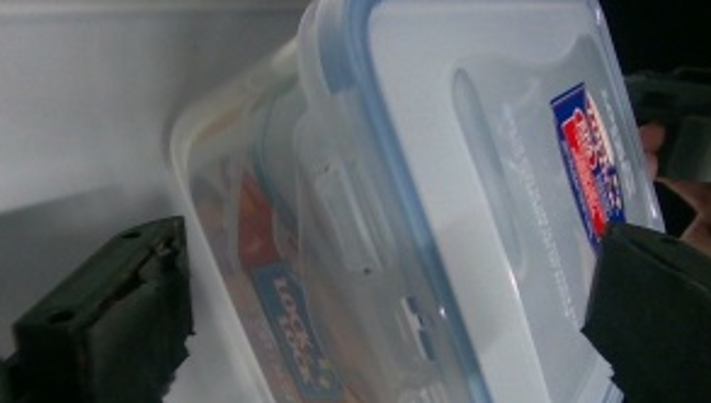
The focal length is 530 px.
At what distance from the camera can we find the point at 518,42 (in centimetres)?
14.1

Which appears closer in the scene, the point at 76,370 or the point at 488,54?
the point at 76,370

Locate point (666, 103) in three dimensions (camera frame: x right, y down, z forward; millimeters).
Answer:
(151, -48, 262)

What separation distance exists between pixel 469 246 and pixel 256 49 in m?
0.10

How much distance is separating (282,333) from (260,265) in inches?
0.69

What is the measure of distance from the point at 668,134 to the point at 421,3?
205 millimetres

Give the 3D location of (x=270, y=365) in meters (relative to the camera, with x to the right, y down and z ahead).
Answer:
(-0.021, 0.041, 0.130)

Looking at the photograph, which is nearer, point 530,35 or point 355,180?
point 355,180

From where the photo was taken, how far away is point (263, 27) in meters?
0.17

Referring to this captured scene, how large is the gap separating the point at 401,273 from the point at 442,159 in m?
0.02

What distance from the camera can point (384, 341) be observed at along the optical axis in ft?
0.31

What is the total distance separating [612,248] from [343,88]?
0.05 metres

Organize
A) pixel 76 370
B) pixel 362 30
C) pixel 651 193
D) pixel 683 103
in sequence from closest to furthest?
pixel 76 370 < pixel 362 30 < pixel 651 193 < pixel 683 103

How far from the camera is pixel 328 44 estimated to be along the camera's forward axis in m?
0.09

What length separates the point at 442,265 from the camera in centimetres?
9.1

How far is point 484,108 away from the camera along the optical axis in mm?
117

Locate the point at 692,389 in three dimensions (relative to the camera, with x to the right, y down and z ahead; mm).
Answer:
(46, 26, 71)

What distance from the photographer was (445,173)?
0.10 meters

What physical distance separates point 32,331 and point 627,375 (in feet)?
0.29

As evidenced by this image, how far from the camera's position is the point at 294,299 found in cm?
11.3

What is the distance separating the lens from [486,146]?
0.11 meters

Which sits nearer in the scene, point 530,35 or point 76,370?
point 76,370

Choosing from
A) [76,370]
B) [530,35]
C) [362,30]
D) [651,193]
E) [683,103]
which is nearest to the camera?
[76,370]
